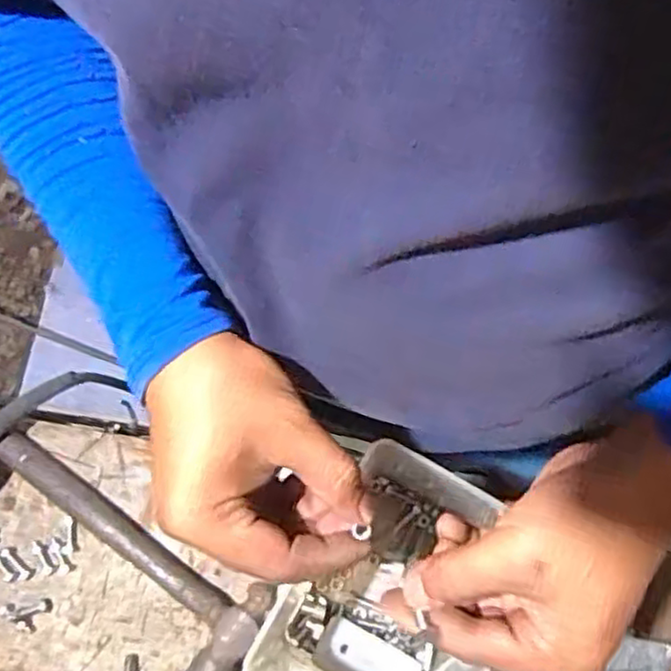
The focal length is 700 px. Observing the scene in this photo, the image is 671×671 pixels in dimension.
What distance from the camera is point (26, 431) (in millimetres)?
592

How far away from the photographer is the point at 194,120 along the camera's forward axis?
251mm

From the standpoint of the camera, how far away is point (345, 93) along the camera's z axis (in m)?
0.208

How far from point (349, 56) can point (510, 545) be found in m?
0.215

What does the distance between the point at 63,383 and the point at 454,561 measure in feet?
1.296

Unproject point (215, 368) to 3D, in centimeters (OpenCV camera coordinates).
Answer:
(-5.5, 1.5, 32.8)

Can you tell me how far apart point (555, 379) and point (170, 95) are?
204 millimetres

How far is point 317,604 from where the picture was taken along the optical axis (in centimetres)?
54.2

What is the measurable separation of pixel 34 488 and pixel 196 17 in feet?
1.601

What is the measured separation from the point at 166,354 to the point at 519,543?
0.590 ft

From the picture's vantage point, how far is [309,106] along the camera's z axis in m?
0.223

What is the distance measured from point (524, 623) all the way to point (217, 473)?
0.154 metres

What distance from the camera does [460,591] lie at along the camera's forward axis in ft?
1.049

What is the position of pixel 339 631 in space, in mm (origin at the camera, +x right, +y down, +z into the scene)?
(3, 220, 530)

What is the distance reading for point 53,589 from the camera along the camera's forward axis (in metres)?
0.560

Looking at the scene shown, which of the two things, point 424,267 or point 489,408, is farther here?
point 489,408

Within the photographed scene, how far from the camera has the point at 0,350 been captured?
145.1 cm

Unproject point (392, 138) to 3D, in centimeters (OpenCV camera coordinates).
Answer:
(1.8, -6.2, 21.8)

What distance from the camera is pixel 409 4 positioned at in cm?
17.5
